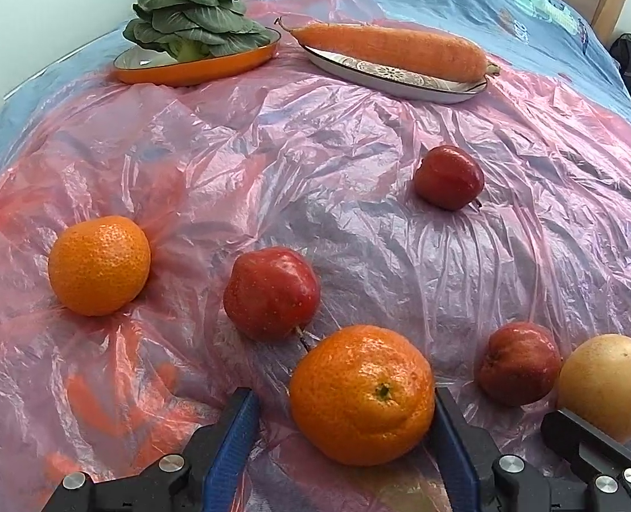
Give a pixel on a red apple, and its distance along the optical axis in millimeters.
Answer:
(272, 294), 109 millimeters

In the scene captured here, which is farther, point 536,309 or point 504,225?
point 504,225

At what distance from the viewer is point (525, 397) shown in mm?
103

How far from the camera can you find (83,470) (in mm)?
78

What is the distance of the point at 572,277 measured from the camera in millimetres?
145

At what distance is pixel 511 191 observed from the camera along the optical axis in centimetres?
18.3

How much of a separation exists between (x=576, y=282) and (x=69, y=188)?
0.27m

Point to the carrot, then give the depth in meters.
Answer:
[394, 50], 0.272 meters

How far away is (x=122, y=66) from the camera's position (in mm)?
269

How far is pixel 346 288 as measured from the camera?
13.1cm

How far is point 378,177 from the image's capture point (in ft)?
0.58

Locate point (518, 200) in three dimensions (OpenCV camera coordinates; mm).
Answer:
(117, -36, 178)

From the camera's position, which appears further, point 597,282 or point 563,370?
point 597,282

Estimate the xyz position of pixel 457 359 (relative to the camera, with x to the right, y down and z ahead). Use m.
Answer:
(0.053, 0.038, 0.119)

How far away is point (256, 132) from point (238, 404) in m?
0.15

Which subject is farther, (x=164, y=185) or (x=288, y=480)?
(x=164, y=185)

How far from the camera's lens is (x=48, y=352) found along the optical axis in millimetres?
100

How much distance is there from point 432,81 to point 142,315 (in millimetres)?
298

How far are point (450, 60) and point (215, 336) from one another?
0.31 meters
